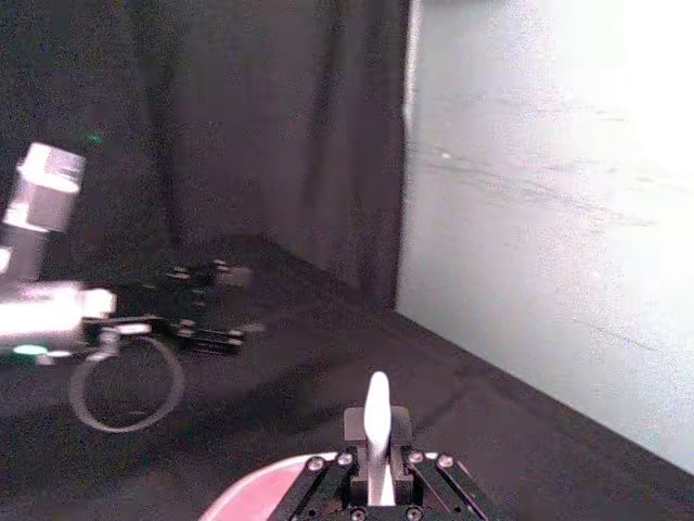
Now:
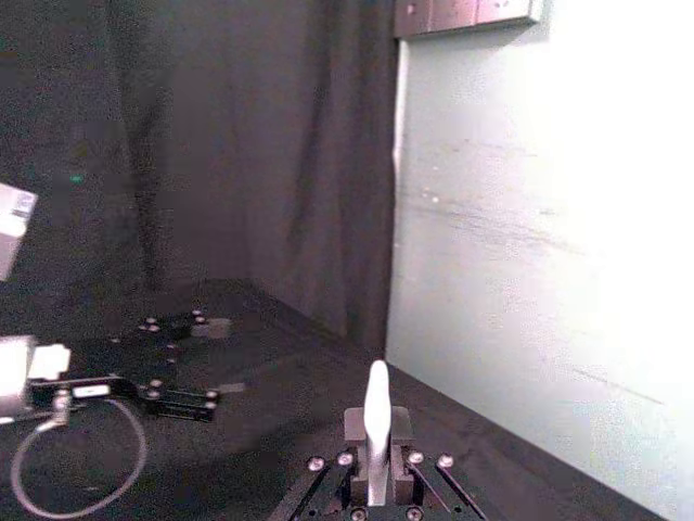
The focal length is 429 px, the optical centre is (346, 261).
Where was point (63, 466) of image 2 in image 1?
[110, 392]
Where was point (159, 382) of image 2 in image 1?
[191, 322]
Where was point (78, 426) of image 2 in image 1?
[122, 357]
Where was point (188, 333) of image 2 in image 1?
[213, 281]
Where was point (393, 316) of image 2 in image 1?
[403, 269]
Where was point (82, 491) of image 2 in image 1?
[129, 410]
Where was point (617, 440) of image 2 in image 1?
[612, 383]
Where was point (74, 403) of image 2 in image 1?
[120, 338]
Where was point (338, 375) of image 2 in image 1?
[350, 319]
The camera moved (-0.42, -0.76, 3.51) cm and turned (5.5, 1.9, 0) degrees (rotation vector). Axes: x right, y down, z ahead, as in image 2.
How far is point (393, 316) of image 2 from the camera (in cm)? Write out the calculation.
In image 1: (403, 269)
Lens distortion: small
With the camera's turn undone = (403, 269) rotated by (-5.5, -1.9, 0) degrees = (389, 310)
Shift in y = 310 − 316 = -6 px, too small to triangulate
Estimated depth ≈ 97.7 cm
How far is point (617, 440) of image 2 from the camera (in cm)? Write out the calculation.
In image 1: (612, 383)
Lens distortion: small
With the camera's turn undone = (612, 383) rotated by (-5.5, -1.9, 0) degrees = (601, 426)
Shift in x = 601 − 617 = -16 px
Pixels from centre = 601 − 346 = 255 px
Depth = (focal length × move right − pixels from centre × move ahead) ÷ shift = (429 × (-0.42) − 255 × 3.51) ÷ (-16) = (-180.18 − 895.05) ÷ (-16) = -1075.23 ÷ (-16) = 67.2 cm
